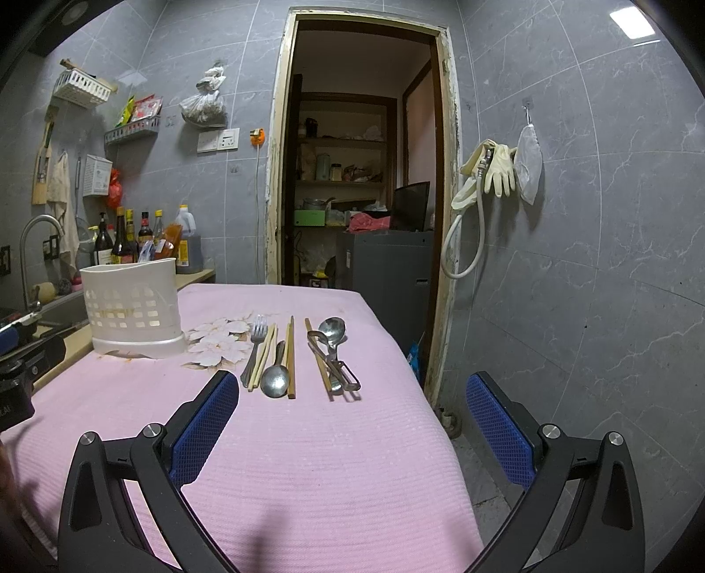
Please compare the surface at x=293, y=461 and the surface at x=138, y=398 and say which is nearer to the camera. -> the surface at x=293, y=461
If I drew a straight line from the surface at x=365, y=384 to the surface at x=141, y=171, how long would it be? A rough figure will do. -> 119 cm
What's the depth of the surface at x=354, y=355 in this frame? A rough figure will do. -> 35 cm
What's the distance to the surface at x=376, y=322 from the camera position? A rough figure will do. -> 47 cm
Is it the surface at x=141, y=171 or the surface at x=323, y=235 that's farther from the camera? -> the surface at x=323, y=235
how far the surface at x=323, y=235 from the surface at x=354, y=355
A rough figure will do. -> 192 cm
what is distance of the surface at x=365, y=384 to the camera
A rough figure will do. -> 29 cm
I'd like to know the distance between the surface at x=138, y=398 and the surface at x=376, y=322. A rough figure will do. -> 39 cm
